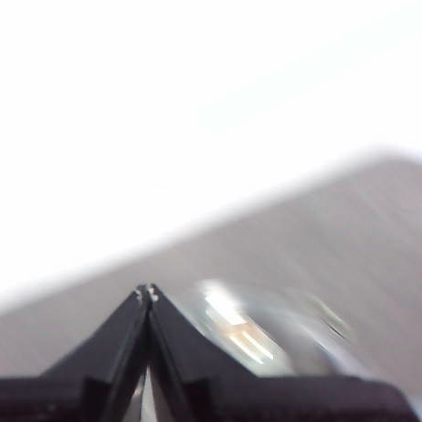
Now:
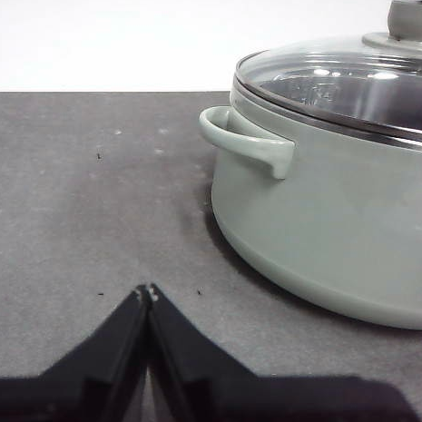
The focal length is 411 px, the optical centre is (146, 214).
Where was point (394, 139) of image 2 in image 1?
out of view
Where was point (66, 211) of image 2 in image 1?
out of view
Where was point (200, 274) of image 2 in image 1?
out of view
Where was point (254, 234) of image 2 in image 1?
out of view
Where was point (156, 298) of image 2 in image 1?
on the gripper
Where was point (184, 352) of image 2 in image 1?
on the gripper
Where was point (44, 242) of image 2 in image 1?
out of view
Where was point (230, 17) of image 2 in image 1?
[99, 196]
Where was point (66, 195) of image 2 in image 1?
out of view
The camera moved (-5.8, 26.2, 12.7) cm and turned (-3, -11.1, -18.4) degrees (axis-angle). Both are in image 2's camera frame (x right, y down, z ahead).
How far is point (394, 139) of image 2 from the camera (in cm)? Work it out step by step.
In image 1: out of view, so can't triangulate
Estimated depth: about 20.9 cm
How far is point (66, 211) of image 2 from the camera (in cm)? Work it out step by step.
In image 1: out of view, so can't triangulate
Estimated depth: about 40.3 cm
